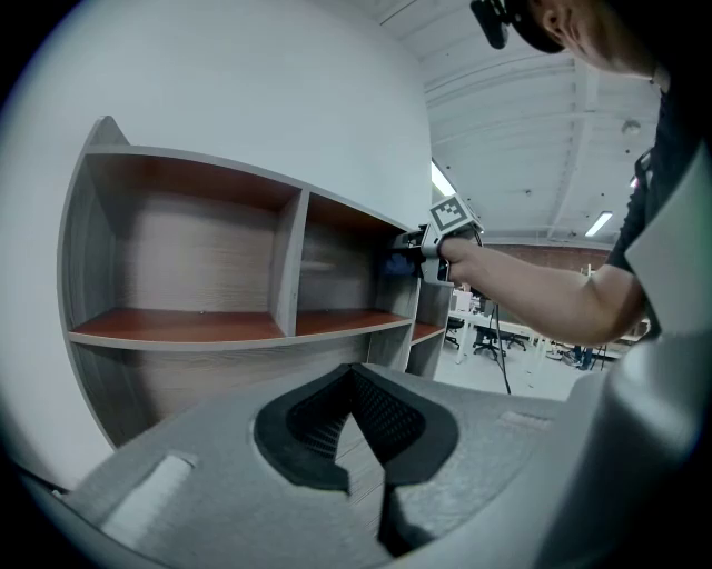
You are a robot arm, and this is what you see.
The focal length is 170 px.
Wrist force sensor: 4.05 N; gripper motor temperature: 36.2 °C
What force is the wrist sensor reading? The wrist force sensor reads 4.05 N.
Which is farther out, the cloth seen at <395, 266> or pixel <464, 362>? Pixel <464, 362> is the farther one.
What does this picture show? A person reaches a hand-held device with a black-and-white marker on it towards a grey and reddish-brown shelf unit, with an office space behind.
Estimate how far from the lens pixel <330, 310> is. Pixel <330, 310> sits about 40.7 centimetres away.
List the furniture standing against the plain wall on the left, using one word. Shelf
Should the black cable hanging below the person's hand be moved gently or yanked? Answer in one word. Gently
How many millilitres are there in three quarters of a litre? There are 750 millilitres in three quarters of a litre.
